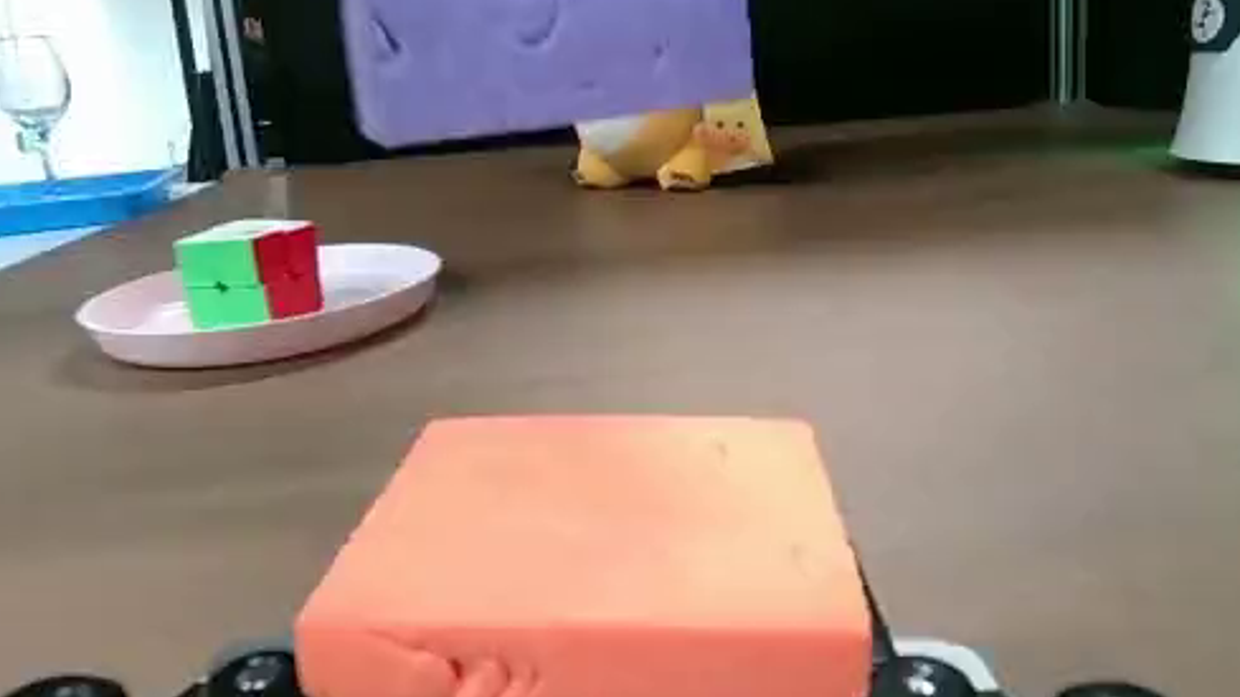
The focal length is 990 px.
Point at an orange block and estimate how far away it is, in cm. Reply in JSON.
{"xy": [581, 634], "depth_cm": 9.6}
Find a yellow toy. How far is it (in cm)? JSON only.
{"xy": [683, 150], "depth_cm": 86.4}
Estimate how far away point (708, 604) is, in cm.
9.9
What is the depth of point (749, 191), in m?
0.847
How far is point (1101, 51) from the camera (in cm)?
135.5
